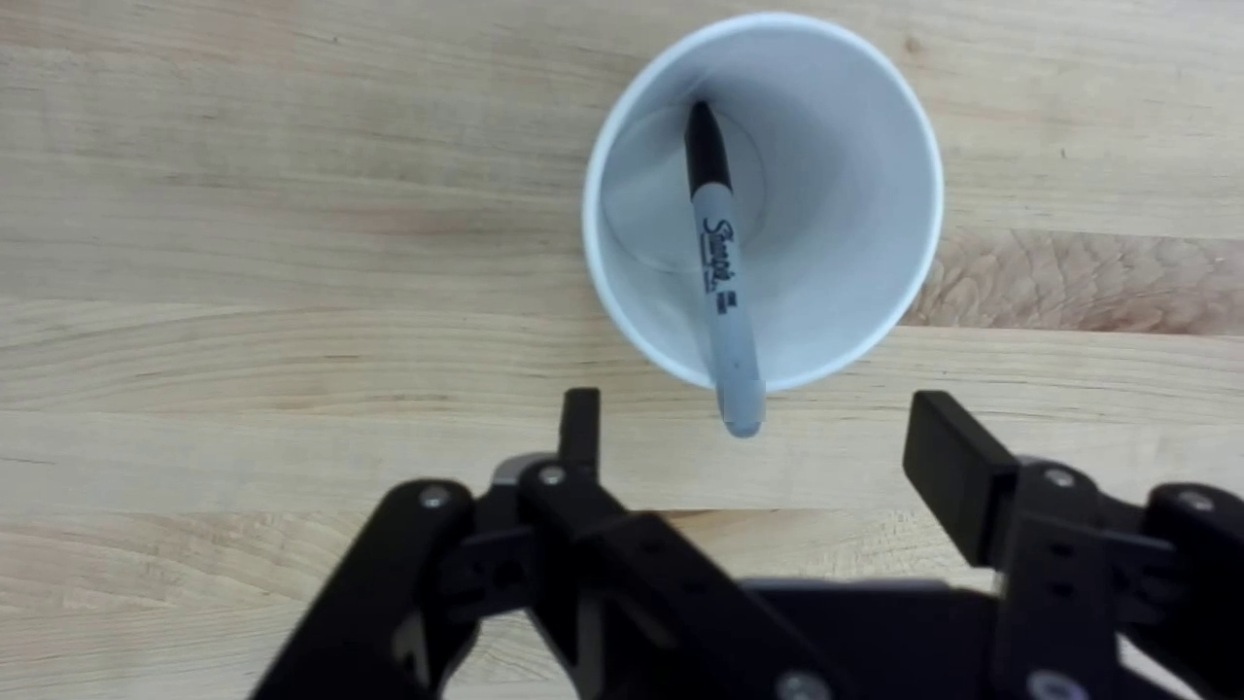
[request] How far away from the viewer does the pen at pixel column 723, row 270 sit? Give it in mm.
[reply] 190
[request] Width across the cup at pixel column 846, row 206, please. Give it in mm.
[reply] 87
[request] Using depth, how far is the cup at pixel column 846, row 206 from the pen at pixel column 723, row 270? Give it in mm.
[reply] 49
